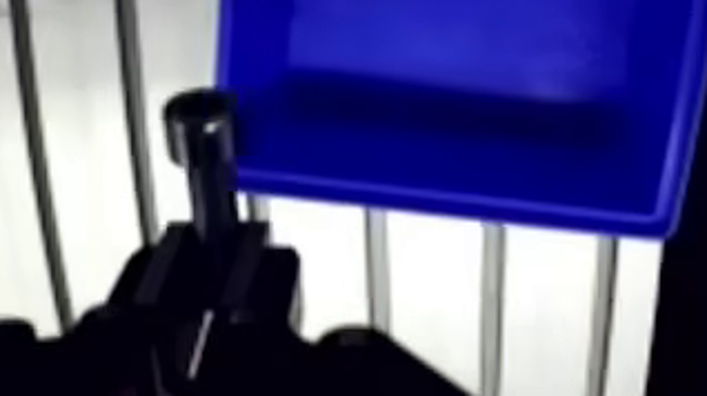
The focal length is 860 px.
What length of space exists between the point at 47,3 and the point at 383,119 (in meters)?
0.150

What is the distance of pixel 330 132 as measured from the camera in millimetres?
323

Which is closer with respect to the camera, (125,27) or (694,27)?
(694,27)

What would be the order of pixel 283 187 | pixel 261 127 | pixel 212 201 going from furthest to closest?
1. pixel 261 127
2. pixel 283 187
3. pixel 212 201

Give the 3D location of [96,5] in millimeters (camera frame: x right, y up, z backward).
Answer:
(-107, 79, -337)

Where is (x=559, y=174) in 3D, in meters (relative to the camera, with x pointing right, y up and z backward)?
(0.075, 0.008, -0.305)

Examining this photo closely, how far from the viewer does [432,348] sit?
37.7cm

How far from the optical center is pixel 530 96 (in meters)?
0.335

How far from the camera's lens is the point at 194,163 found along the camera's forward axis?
0.515ft

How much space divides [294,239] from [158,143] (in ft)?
0.232

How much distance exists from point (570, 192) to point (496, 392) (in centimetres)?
13.7

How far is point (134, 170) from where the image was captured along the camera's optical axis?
1.192 ft

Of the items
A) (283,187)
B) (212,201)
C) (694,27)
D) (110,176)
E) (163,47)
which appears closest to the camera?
(212,201)

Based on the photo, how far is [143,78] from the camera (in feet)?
1.147

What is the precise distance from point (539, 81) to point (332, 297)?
128 millimetres

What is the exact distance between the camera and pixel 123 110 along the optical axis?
1.156ft

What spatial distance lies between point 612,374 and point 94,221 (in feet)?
0.806

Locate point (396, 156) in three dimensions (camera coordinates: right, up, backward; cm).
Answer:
(1.6, 1.5, -30.7)

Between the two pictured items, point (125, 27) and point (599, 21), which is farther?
point (125, 27)

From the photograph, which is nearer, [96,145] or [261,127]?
[261,127]

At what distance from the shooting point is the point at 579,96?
0.334m

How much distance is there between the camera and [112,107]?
1.155 ft

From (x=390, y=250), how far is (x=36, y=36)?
0.177 m
